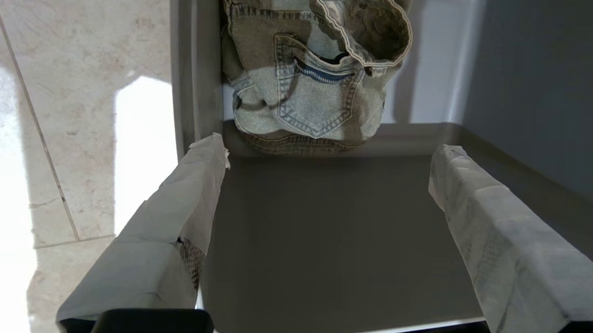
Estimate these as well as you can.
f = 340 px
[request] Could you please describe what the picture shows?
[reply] A gripper with two wrapped fingers is positioned above a crumpled denim garment, with a pale tiled floor visible on the left.
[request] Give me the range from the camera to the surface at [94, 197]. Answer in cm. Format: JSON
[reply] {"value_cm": 44.6}
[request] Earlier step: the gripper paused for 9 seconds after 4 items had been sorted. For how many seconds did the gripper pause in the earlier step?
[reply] The gripper paused for 9 seconds.
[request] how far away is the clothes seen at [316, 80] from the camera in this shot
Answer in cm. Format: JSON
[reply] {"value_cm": 34.0}
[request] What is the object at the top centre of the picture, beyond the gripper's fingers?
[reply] A denim garment
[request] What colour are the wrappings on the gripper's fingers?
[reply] White
